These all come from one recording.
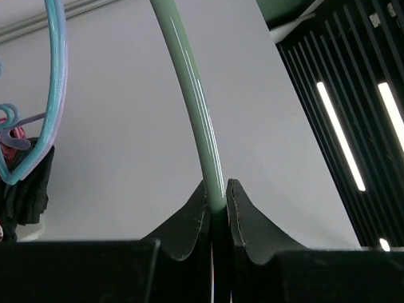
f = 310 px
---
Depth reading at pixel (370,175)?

Pixel (370,175) sits 2.8 m from the camera.

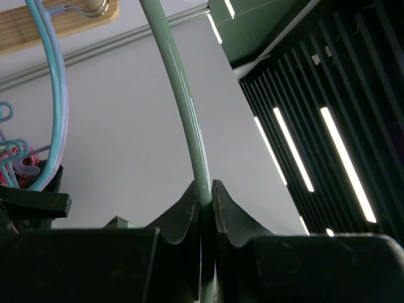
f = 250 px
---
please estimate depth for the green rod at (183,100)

From the viewpoint of this photo, the green rod at (183,100) is 0.1 m away.

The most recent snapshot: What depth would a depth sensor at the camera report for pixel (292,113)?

The image puts pixel (292,113) at a depth of 2.8 m.

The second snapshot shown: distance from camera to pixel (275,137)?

The image puts pixel (275,137) at a depth of 3.3 m.

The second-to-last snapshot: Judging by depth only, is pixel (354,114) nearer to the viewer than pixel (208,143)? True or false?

false

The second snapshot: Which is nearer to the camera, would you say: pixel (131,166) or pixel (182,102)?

Between pixel (182,102) and pixel (131,166), the nearer to the camera turns out to be pixel (182,102).

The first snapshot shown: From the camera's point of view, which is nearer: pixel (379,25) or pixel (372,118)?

Of pixel (379,25) and pixel (372,118), the camera is closer to pixel (379,25).

